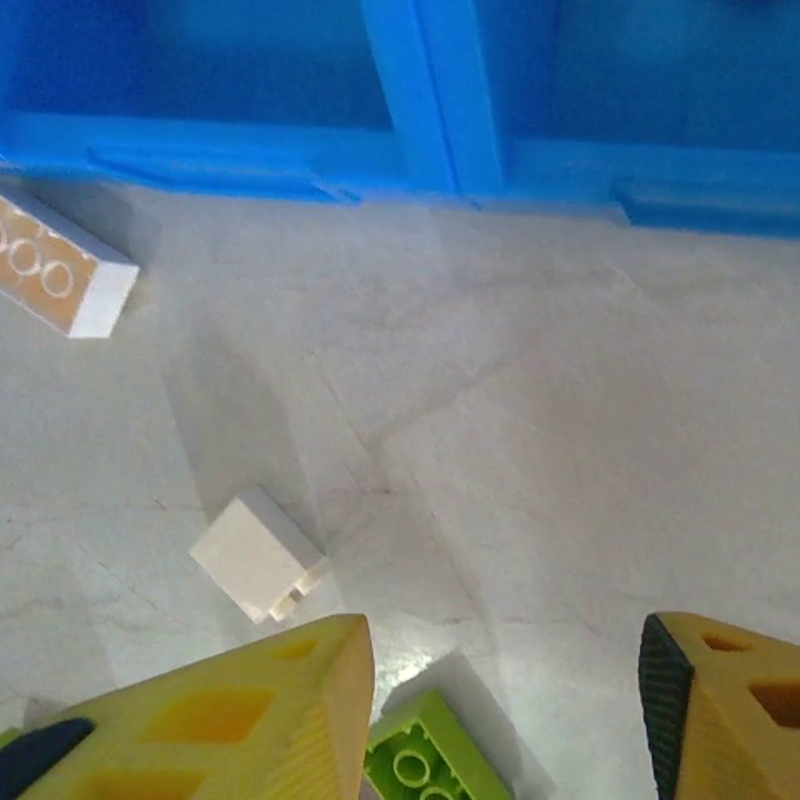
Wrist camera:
If the green lego at x=432, y=759 tows the small white lego at x=259, y=555 behind it, which way is the pair heading in the image, left or right? Answer in JSON.
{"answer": "right"}
Should a person facing the camera turn left to look at the small white lego at x=259, y=555? Answer in JSON.
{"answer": "no"}
If the frame were rotated by two half-turns, where would the longer white lego at x=49, y=259 sit relative to the green lego at x=432, y=759, left or right? Answer in JSON.
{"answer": "left"}
If the gripper moves right in the camera's view, relative to the longer white lego at x=49, y=259 is it heading away from it or toward it? Answer in JSON.
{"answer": "away from it"}
